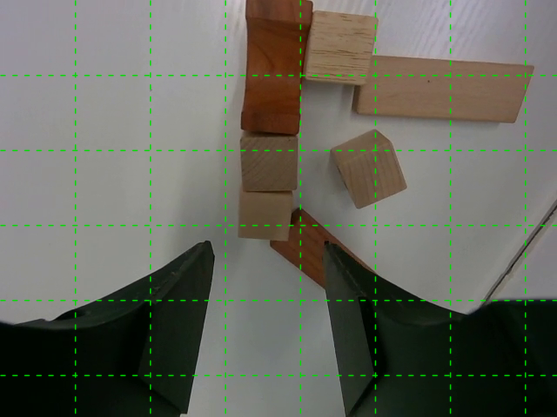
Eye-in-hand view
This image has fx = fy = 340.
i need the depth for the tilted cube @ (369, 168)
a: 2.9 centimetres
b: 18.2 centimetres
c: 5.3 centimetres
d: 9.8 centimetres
b
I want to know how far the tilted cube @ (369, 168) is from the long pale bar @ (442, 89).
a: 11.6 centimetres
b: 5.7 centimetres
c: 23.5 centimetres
b
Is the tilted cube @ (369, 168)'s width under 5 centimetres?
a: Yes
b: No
a
